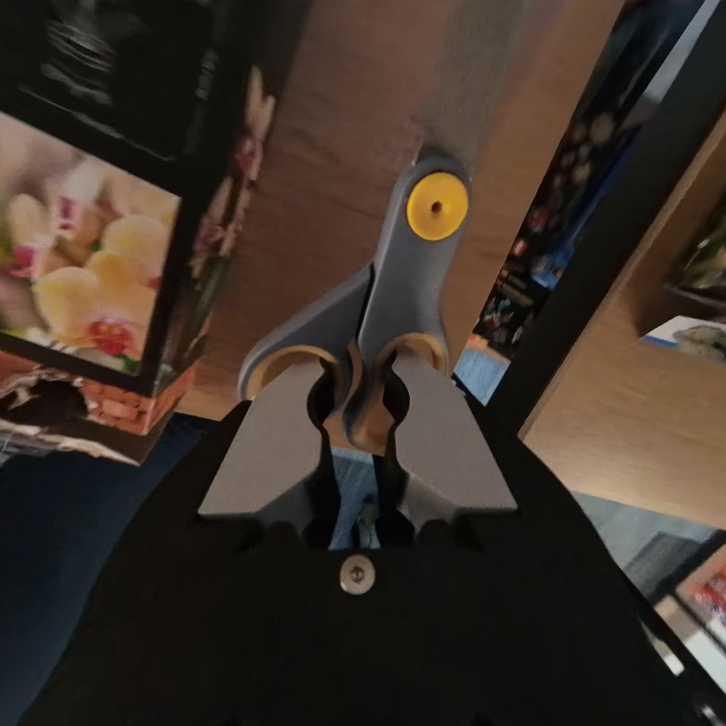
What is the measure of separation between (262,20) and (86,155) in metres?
0.081

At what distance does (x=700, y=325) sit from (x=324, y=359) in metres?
0.227

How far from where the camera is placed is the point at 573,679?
4.0cm

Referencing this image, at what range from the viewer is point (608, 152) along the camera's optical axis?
467 millimetres

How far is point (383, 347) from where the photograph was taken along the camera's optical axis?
0.340ft

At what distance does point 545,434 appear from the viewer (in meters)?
0.256

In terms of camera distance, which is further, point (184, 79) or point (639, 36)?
point (639, 36)

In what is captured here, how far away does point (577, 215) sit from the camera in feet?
1.663

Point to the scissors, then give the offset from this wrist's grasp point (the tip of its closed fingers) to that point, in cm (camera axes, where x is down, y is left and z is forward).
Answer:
[412,283], offset (-1.1, -1.7, -6.2)

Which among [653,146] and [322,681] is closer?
[322,681]

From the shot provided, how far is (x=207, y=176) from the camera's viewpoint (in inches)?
4.75

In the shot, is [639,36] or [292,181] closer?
[292,181]

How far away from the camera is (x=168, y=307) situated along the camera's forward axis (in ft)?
0.446

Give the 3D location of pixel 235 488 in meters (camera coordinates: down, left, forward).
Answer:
(0.028, 0.029, 0.068)

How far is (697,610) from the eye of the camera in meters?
2.354

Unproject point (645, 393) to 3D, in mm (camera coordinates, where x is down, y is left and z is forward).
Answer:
(25, -231, 249)

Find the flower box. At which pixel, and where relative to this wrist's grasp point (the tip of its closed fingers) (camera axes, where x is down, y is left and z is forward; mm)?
(90, 251), offset (-33, 111, -28)

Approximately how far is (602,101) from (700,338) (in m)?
0.383

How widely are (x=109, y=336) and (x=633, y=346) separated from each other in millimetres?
333
